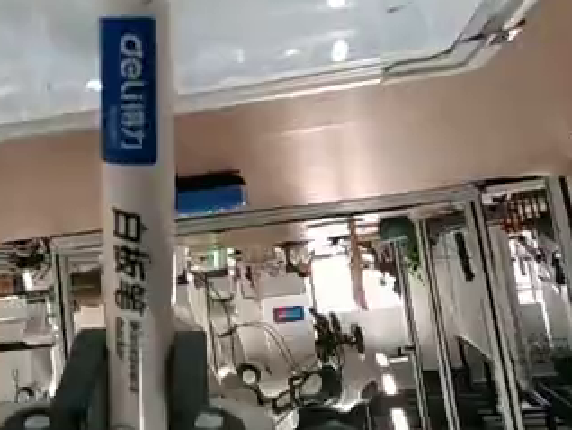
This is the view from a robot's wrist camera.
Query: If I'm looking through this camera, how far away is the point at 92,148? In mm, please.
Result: Roughly 447 millimeters.
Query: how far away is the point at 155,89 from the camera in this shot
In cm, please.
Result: 12.5 centimeters from the camera.
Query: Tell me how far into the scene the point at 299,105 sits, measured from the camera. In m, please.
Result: 0.429 meters.
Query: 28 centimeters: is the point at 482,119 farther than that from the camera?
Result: Yes
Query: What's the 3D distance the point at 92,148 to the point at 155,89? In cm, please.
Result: About 33.9 centimeters, straight-line.
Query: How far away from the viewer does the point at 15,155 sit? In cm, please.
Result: Around 43.0 centimeters.
